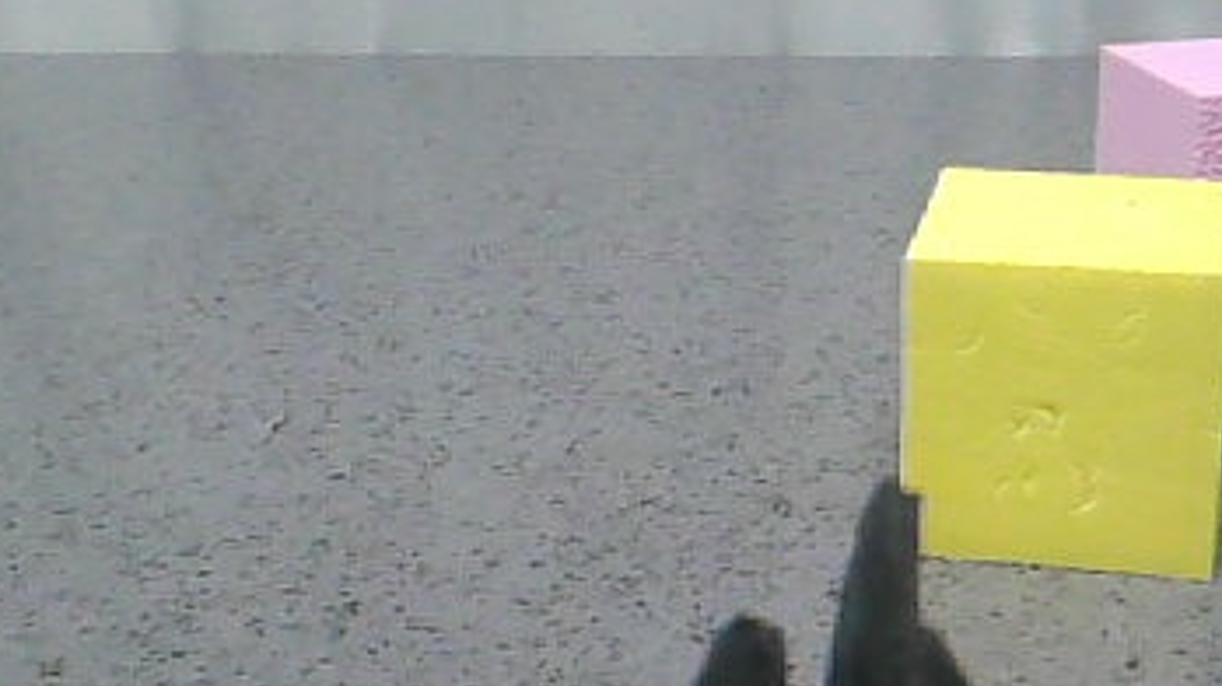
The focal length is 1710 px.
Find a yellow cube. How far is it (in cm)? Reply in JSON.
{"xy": [1073, 295], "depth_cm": 31.1}
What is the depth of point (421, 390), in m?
0.416
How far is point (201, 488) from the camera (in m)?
0.366
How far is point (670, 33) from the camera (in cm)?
76.3
